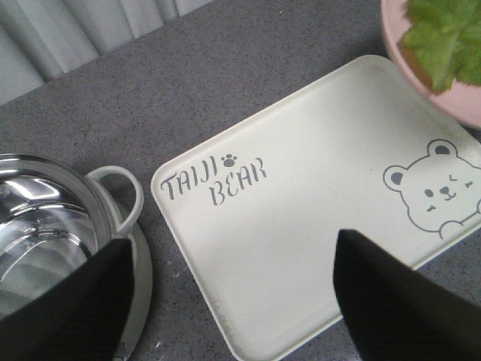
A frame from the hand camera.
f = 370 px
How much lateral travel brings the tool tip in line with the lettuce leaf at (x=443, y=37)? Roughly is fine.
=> Right: 20 cm
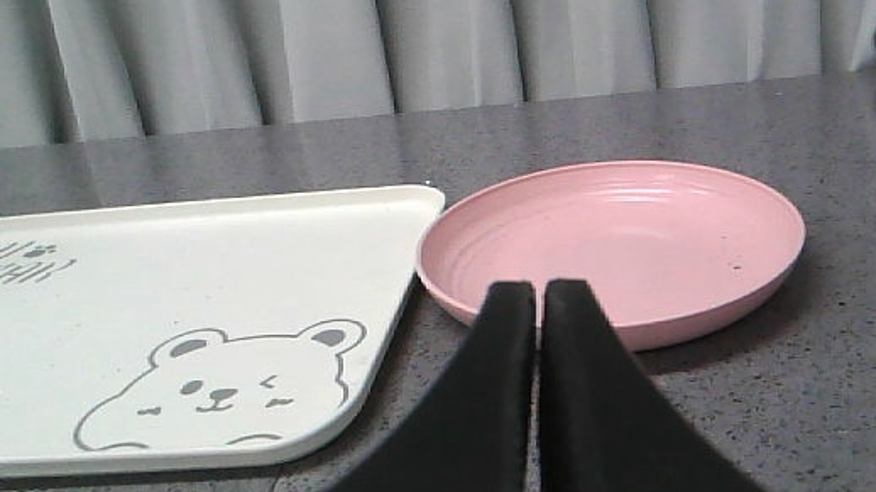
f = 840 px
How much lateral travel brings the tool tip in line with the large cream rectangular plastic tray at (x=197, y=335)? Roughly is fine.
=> Left: 17 cm
